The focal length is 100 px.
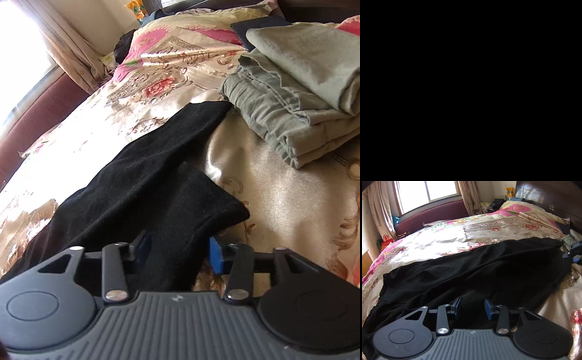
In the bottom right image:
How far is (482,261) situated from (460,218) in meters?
1.971

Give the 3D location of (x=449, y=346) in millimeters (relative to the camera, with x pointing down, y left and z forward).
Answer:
(39, 13, 46)

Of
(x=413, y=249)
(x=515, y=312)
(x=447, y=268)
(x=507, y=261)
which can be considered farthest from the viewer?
(x=413, y=249)

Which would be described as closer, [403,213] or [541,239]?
[541,239]

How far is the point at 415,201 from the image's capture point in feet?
5.193

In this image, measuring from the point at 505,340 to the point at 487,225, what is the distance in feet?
2.487

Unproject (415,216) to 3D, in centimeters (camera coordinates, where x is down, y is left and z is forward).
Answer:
(-124.7, 119.0, 161.5)

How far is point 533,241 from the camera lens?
1.275 ft

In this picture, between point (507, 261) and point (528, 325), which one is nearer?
point (528, 325)

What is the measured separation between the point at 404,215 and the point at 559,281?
101.99 inches

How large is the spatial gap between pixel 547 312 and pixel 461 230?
67.8 cm

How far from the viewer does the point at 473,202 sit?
1.784 metres

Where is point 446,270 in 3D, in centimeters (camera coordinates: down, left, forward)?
(-1.7, 8.1, 31.1)

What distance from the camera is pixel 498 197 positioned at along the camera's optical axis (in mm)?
1734

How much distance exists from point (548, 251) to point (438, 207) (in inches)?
84.25

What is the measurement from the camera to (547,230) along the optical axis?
0.503 metres

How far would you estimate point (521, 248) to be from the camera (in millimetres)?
361

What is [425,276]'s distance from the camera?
0.938 feet

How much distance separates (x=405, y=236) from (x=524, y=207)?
1949 mm

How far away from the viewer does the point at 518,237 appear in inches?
18.40

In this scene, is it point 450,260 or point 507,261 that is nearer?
point 507,261

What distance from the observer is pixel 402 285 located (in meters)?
0.269

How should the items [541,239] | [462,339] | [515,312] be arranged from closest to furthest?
[462,339]
[515,312]
[541,239]
